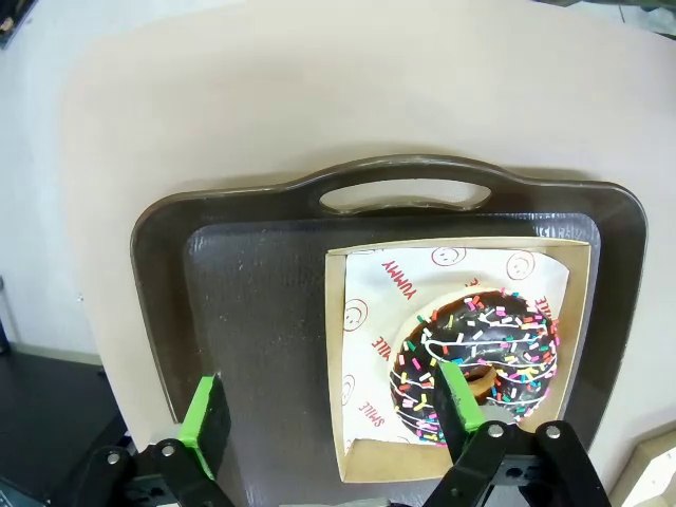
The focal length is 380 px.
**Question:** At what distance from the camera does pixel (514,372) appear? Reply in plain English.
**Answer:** Pixel (514,372) lies at roughly 17.4 centimeters from the camera.

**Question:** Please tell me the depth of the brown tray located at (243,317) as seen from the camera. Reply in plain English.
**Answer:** From the viewpoint of this photo, the brown tray located at (243,317) is 21.5 centimeters away.

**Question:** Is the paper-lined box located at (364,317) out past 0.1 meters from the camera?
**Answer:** Yes

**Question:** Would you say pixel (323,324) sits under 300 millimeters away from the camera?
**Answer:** Yes

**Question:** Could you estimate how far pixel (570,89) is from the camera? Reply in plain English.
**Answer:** Looking through the camera, pixel (570,89) is about 17.3 centimeters away.

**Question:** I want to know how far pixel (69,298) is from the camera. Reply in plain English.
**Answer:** Pixel (69,298) is at a depth of 114.7 centimeters.

